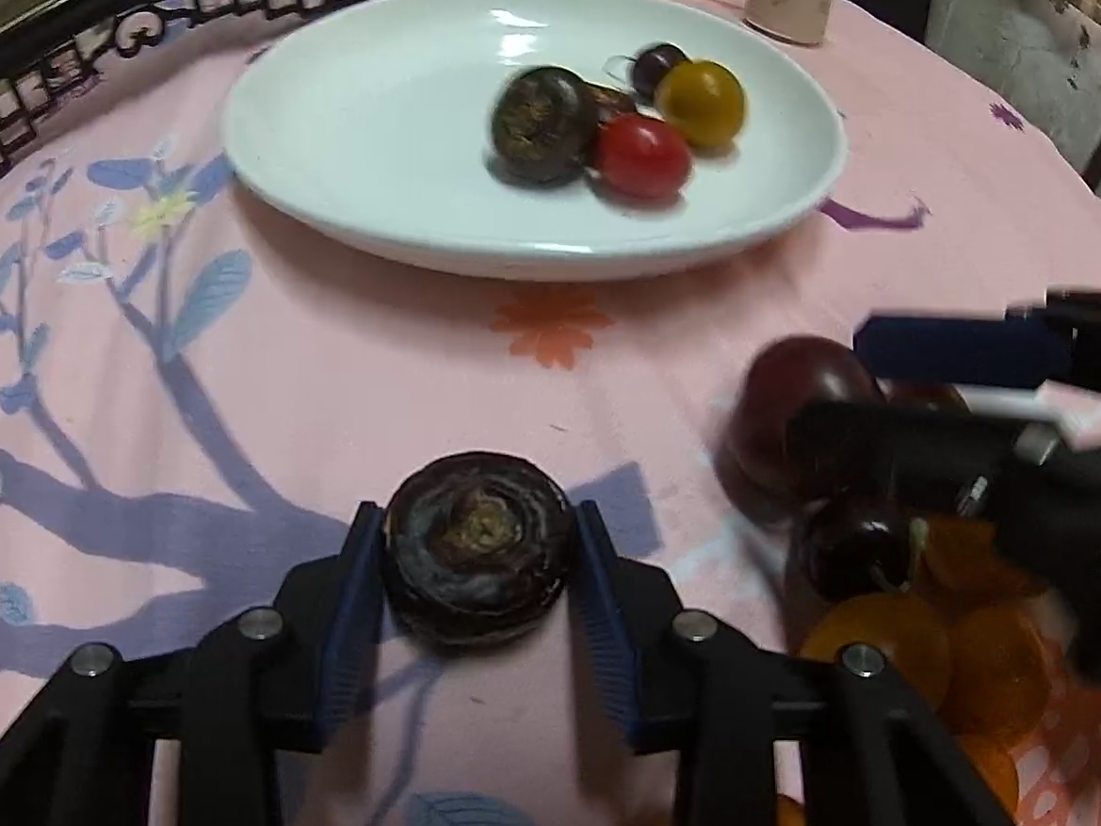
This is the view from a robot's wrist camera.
[request] If the camera fired its flash, would the dark cherry located at (650, 65) catch more of that light than the dark brown round fruit located at (477, 528)?
A. no
B. yes
[reply] A
[request] If the robot pushed the dark cherry located at (650, 65) sideways toward the dark brown round fruit located at (477, 528), would it push to the left or right, as seen by the camera?
A. left
B. right
[reply] A
[request] If the dark brown round fruit located at (477, 528) and the dark cherry located at (650, 65) swapped places, would the dark brown round fruit located at (477, 528) end up closer to the camera than it is now?
A. yes
B. no
[reply] B
[request] Is it untrue that the dark cherry located at (650, 65) is not right of the dark brown round fruit located at (477, 528)?
A. no
B. yes
[reply] B
